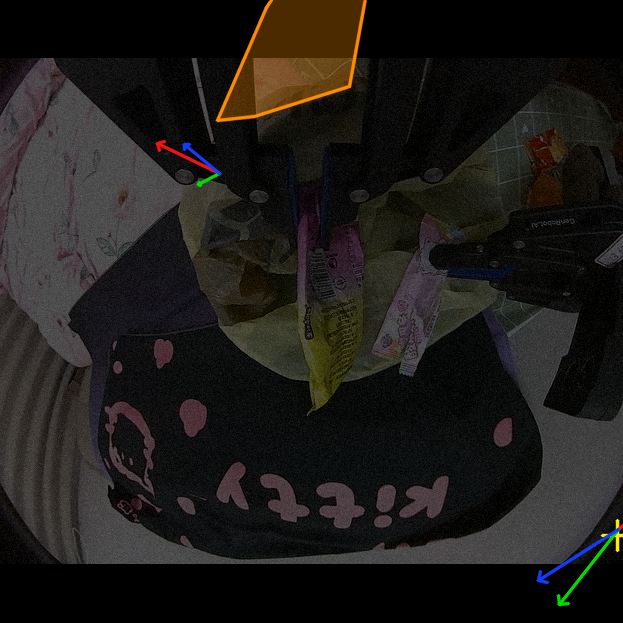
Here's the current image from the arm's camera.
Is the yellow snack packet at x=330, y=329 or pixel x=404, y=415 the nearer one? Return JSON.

{"result": "yellow snack packet at x=330, y=329"}

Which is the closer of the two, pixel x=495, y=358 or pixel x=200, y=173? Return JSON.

{"result": "pixel x=200, y=173"}

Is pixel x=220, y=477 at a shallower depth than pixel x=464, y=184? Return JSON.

{"result": false}

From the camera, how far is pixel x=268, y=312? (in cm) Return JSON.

{"result_cm": 15.0}

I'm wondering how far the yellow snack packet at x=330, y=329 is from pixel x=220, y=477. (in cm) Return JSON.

{"result_cm": 27.1}

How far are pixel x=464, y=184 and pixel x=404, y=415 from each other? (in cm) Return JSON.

{"result_cm": 21.1}

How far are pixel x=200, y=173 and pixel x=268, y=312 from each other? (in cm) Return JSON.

{"result_cm": 9.8}

